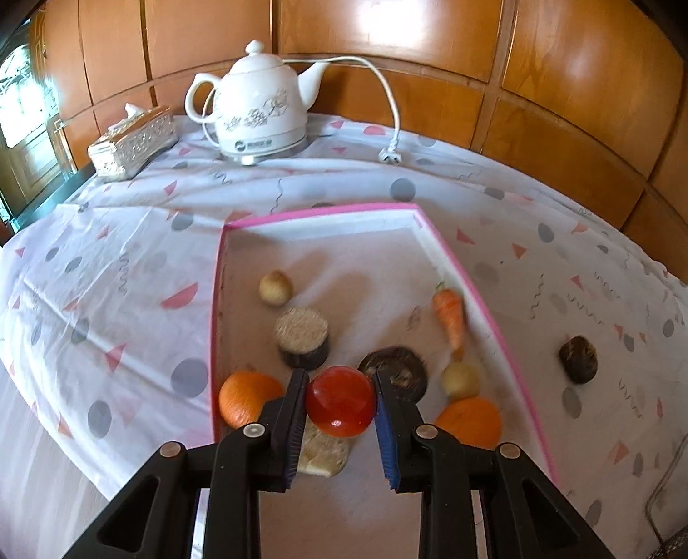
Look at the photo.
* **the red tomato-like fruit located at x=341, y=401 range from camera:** 96 mm
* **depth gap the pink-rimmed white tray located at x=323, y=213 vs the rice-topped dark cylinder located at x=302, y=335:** 91 mm
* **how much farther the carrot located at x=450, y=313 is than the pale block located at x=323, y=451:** 75 mm
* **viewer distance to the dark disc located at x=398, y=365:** 157 mm
